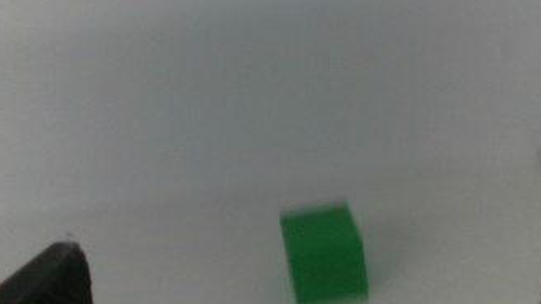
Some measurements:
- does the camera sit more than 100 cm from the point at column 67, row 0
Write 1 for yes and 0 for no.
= 0
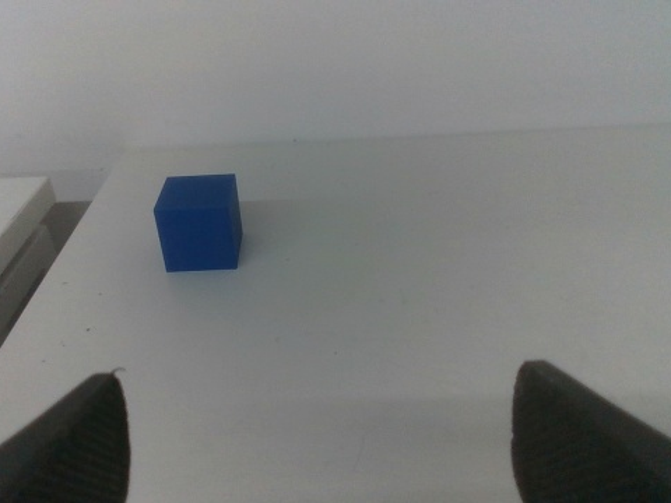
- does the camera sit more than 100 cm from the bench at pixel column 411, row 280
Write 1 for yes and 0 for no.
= 0
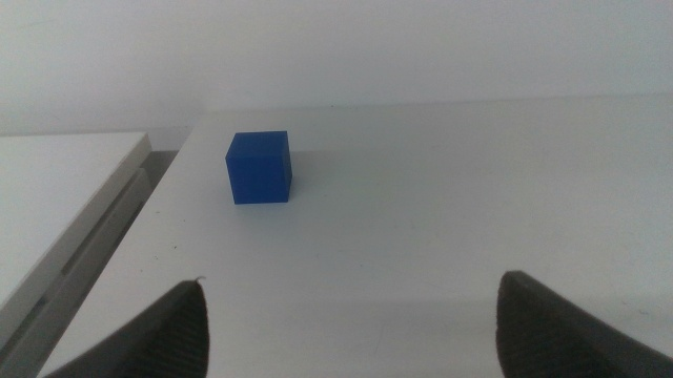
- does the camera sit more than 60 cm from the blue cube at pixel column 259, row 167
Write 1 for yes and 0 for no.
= 0
